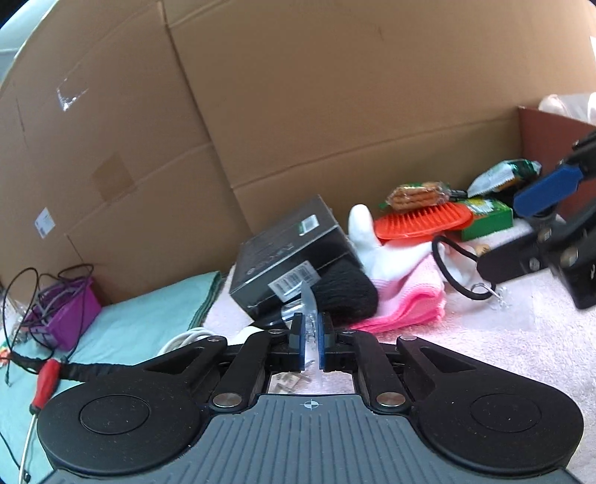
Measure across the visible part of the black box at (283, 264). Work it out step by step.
Physical size ≈ 10.3 cm
Opposite edges: (231, 296), (341, 229)
Size in the image = √((341 - 231)² + (296 - 229)²) = 129 px
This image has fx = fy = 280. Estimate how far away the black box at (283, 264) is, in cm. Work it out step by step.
Distance from the camera = focal length × physical size / size in the image = 280 × 10.3 / 129 = 22.4 cm
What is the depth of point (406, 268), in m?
0.195
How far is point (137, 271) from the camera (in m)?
0.384
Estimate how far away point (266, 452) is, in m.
0.044
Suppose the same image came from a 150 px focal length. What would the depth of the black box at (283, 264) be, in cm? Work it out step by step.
Distance from the camera = focal length × physical size / size in the image = 150 × 10.3 / 129 = 12.0 cm
